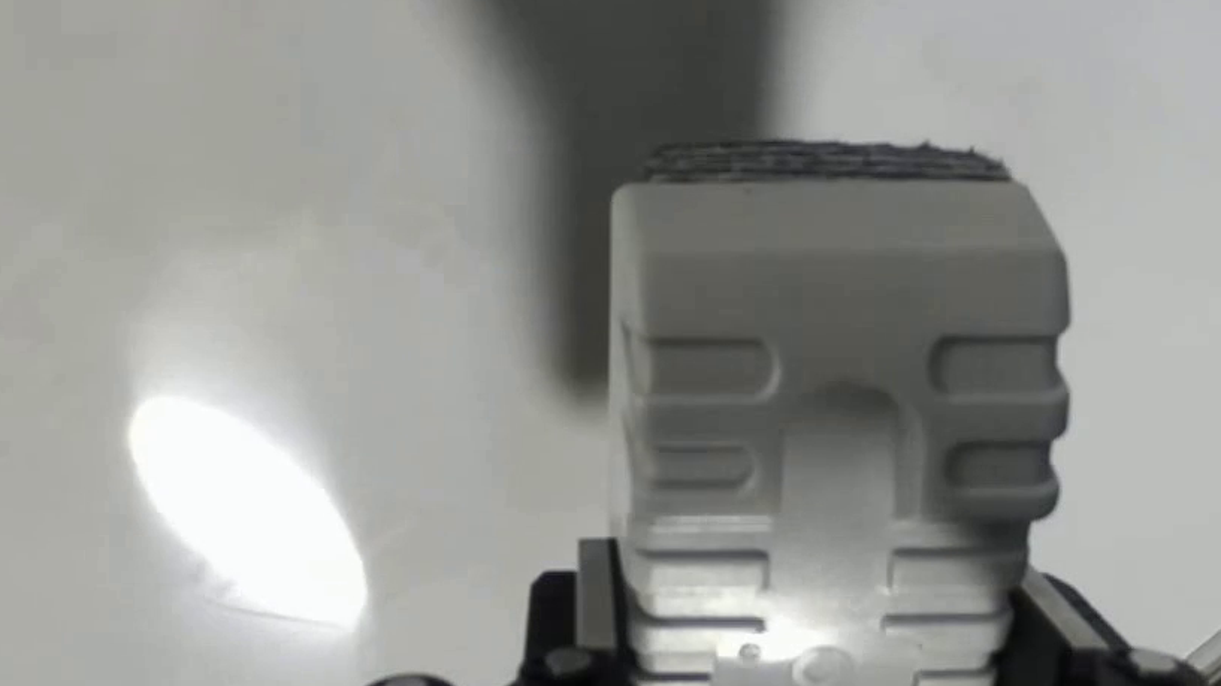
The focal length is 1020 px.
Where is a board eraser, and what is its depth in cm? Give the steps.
Pixel: (843, 299)
Endpoints: (619, 485), (1057, 485)
Size in pixels = 1057 − 619 = 438 px
True size ≈ 5.9 cm
Depth = focal length × true size ÷ size in pixels = 1020 × 5.9 ÷ 438 = 13.7 cm
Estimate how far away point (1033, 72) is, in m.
0.26
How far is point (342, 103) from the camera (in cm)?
21.9
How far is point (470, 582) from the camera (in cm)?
29.5
